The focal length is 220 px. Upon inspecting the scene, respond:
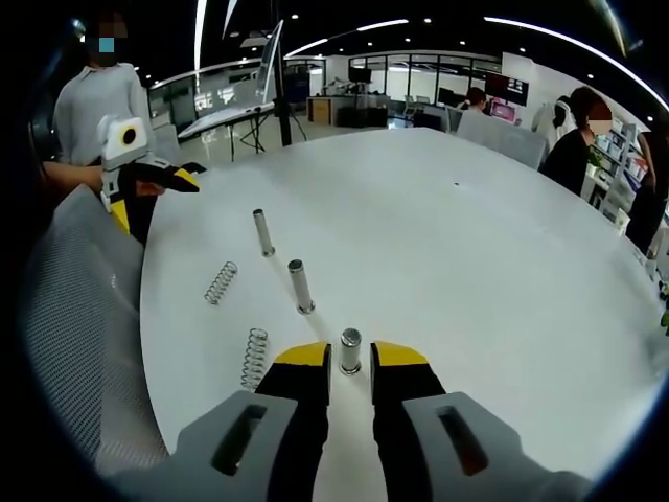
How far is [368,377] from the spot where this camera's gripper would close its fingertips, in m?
0.05

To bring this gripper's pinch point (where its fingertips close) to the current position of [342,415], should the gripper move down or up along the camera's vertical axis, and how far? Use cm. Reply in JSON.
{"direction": "down", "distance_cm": 6.0}

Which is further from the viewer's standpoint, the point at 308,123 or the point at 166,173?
the point at 308,123

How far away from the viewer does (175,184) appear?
0.23 m

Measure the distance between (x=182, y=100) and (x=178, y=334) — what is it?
6.00 meters

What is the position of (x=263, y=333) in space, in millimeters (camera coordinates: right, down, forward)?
(-71, 77, 177)

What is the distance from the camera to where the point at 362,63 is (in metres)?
4.19

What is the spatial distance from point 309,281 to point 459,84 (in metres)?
5.53

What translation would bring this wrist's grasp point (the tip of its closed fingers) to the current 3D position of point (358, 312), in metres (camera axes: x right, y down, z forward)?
(0.010, -0.001, 0.071)

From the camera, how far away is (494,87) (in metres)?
2.20

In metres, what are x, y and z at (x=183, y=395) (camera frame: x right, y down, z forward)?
(-0.137, 0.129, 0.118)

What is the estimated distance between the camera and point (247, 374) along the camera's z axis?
14.5cm

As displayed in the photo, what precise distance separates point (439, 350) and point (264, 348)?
149 millimetres

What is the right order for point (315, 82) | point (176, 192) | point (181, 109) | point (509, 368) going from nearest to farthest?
point (509, 368) → point (176, 192) → point (181, 109) → point (315, 82)

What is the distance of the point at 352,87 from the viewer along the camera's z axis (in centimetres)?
417.8

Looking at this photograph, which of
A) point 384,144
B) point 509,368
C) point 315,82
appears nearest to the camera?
point 509,368

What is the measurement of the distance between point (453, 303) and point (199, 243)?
33.8cm

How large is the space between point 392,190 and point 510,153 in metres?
0.86

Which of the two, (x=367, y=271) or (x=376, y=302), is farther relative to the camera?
(x=367, y=271)

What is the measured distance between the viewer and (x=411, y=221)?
0.31 metres

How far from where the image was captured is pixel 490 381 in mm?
131

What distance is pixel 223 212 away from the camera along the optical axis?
0.34m

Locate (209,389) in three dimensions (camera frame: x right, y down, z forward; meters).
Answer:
(-0.111, 0.119, 0.129)

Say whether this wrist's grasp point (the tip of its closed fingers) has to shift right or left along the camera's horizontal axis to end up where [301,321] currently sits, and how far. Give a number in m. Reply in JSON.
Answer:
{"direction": "left", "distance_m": 0.041}

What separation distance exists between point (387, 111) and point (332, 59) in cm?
209.5

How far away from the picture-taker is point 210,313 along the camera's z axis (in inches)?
7.42

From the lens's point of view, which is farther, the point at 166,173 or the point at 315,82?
the point at 315,82
